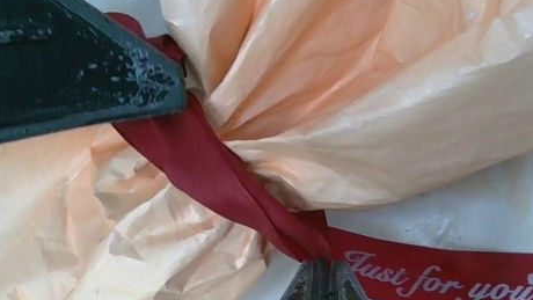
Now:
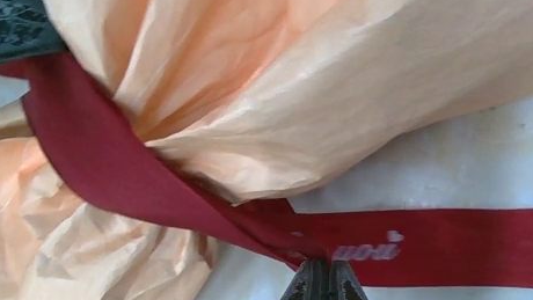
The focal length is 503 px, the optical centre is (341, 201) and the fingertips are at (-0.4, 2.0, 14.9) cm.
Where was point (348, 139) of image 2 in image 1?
[435, 167]
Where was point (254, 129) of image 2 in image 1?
[348, 145]
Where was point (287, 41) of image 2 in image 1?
[380, 62]
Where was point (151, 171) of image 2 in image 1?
[230, 168]
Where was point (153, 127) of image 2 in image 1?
[235, 127]
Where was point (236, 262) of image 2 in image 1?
[287, 265]
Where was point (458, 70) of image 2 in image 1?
out of view
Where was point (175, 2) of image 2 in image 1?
[285, 17]
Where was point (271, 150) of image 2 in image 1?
[357, 166]
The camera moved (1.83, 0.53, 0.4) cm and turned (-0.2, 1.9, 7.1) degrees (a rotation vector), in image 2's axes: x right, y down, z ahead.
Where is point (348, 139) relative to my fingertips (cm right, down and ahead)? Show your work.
Match in image 1: (435, 167)
Lens distortion: small
With the camera's turn undone = (435, 167) rotated by (0.2, -1.9, -7.1) degrees = (413, 155)
Parallax in x = 413 - 348 = 65 px
Pixels from centre = 413 - 341 = 72 px
Depth = (focal length * move right - pixels from centre * move ahead) / parallax = (503 * 1.83 - 72 * 0.4) / 65 = (920.49 - 28.8) / 65 = 891.69 / 65 = 13.7 cm
Right of the camera = (x - centre x) * depth / focal length = (348 - 341) * 13.7 / 503 = 0.2 cm
Down from the camera = (y - centre y) * depth / focal length = (139 - 201) * 13.7 / 503 = -1.7 cm
Offset = (right, down, depth) - fingertips = (0.2, -1.7, 13.7) - (-0.4, 2.0, 14.9) = (0.6, -3.7, -1.2) cm
Would the fingertips close on that exact spot? no
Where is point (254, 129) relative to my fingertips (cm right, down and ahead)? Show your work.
Match in image 1: (348, 145)
Lens distortion: small
With the camera's turn undone = (348, 145) rotated by (0.2, -1.9, -7.1) degrees = (324, 144)
Parallax in x = 324 - 254 = 70 px
Pixels from centre = 324 - 341 = -17 px
Depth = (focal length * move right - pixels from centre * move ahead) / parallax = (503 * 1.83 - (-17) * 0.4) / 70 = (920.49 - (-6.8)) / 70 = 927.29 / 70 = 13.2 cm
Right of the camera = (x - centre x) * depth / focal length = (254 - 341) * 13.2 / 503 = -2.3 cm
Down from the camera = (y - centre y) * depth / focal length = (129 - 201) * 13.2 / 503 = -1.9 cm
Offset = (right, down, depth) - fingertips = (-2.3, -1.9, 13.2) - (-0.4, 2.0, 14.9) = (-1.9, -3.9, -1.7) cm
Would the fingertips close on that exact spot? no
